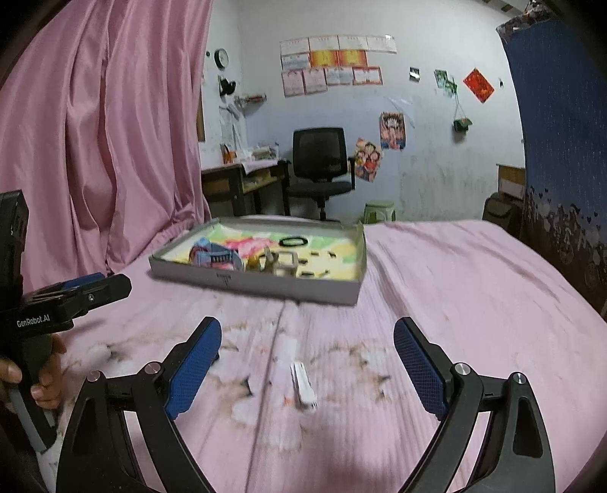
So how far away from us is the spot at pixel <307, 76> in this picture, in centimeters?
about 168.4 centimeters
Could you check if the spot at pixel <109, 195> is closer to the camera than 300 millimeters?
no
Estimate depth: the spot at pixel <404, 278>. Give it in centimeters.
about 31.4 centimeters
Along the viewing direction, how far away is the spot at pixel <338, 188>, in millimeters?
about 1568 millimeters
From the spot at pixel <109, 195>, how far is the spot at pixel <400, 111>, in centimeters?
about 220.2 centimeters
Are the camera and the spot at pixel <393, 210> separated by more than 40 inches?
yes
